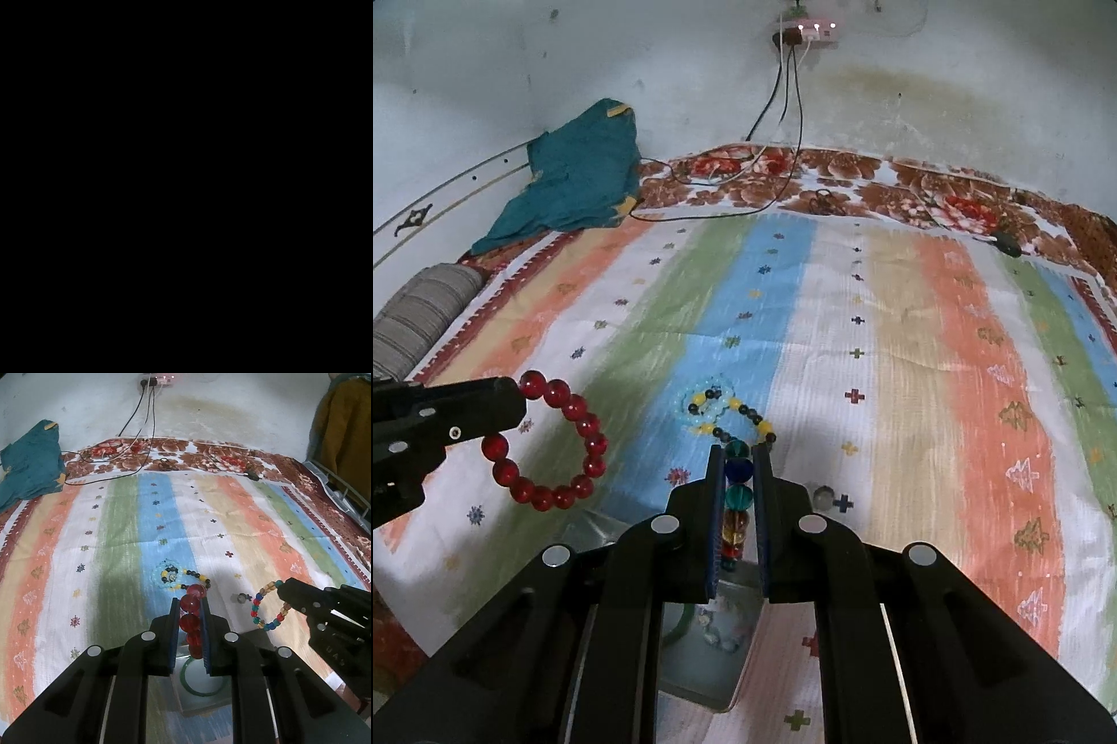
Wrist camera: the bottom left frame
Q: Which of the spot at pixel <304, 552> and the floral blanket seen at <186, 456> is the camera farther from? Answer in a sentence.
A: The floral blanket seen at <186, 456> is further.
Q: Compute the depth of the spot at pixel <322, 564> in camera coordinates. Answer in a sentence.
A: The camera is 43.5 cm from the spot at pixel <322, 564>.
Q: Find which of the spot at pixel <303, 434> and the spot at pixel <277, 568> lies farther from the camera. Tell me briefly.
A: the spot at pixel <303, 434>
